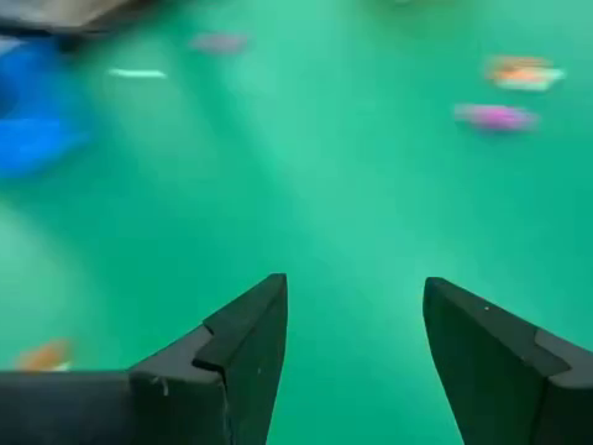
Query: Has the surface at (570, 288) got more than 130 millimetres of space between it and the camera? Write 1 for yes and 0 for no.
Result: 1
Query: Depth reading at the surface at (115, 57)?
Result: 503 millimetres
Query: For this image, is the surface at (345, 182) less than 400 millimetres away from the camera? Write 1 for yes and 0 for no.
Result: 1
